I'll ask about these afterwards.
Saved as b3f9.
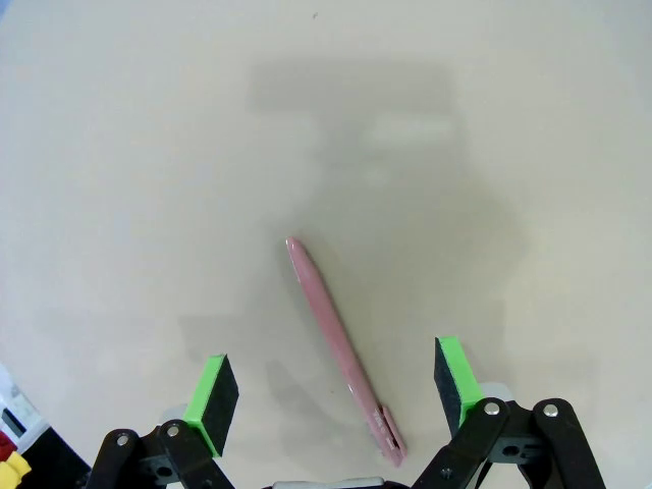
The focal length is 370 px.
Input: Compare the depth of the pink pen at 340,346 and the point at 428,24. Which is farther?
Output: the pink pen at 340,346
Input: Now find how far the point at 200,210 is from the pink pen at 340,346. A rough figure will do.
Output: approx. 0.09 m
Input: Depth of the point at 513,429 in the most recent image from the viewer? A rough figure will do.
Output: approx. 0.09 m
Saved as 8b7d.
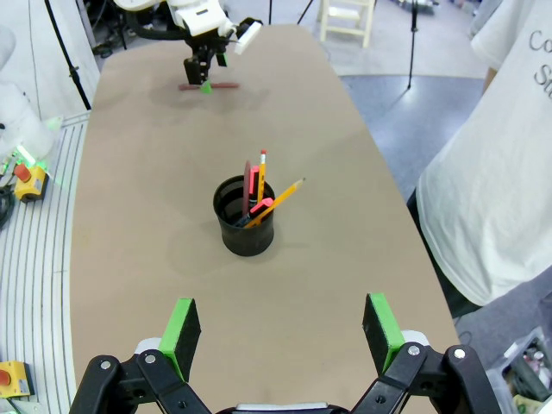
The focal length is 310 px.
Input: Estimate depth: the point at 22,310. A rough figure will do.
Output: approx. 0.53 m
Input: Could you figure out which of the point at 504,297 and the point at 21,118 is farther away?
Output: the point at 504,297
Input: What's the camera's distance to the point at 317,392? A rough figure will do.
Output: approx. 0.38 m
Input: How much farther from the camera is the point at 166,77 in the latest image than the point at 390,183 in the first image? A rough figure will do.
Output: 0.54 m
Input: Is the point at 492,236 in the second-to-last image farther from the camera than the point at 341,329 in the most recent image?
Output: no
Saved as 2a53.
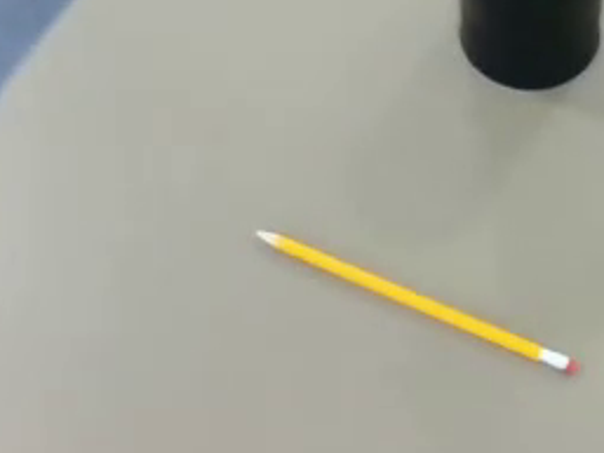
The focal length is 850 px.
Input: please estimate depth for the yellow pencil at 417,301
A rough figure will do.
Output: approx. 0.43 m
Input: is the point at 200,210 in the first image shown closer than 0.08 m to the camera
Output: no
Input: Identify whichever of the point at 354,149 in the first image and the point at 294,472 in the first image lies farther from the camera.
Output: the point at 294,472 in the first image
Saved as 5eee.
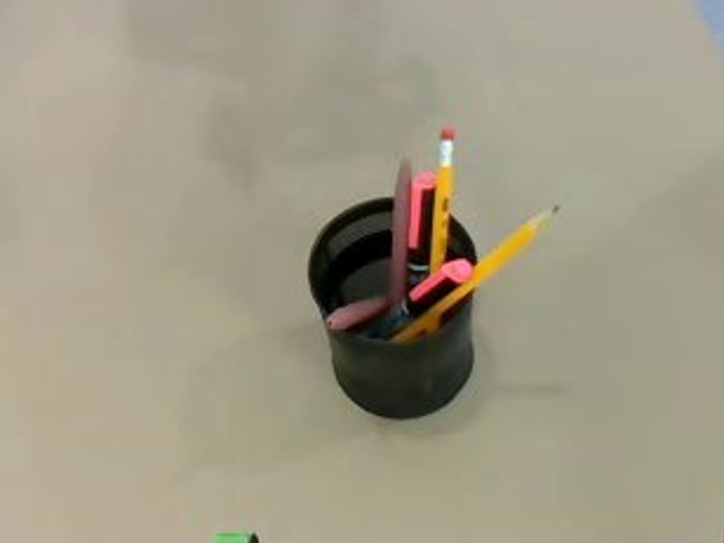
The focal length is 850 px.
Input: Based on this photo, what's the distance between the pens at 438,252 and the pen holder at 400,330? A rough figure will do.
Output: approx. 0.05 m
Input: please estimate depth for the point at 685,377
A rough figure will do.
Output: approx. 0.47 m
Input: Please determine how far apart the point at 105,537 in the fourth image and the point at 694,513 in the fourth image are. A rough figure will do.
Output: approx. 0.33 m
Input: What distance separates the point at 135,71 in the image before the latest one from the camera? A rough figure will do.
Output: approx. 0.53 m
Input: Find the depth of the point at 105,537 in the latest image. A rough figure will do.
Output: approx. 0.45 m
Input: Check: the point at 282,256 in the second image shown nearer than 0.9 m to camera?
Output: yes
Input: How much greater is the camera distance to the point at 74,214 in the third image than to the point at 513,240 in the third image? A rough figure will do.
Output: approx. 0.07 m
